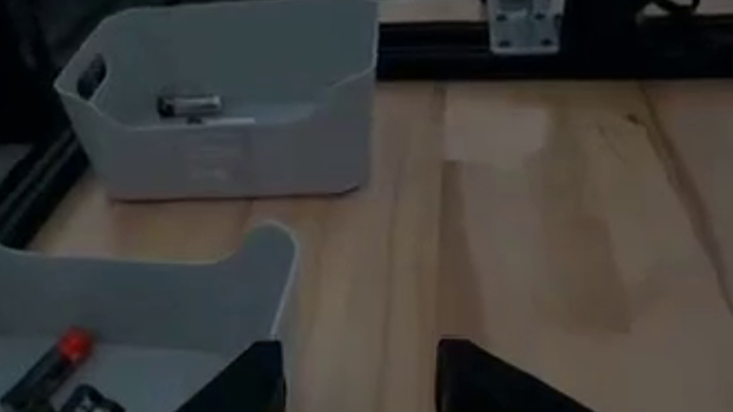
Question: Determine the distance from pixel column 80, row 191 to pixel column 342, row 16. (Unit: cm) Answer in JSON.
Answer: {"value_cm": 21.5}

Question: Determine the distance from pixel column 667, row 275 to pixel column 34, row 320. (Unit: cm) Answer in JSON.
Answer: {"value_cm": 31.7}

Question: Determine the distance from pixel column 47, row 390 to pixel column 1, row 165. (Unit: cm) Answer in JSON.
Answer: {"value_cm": 207.8}

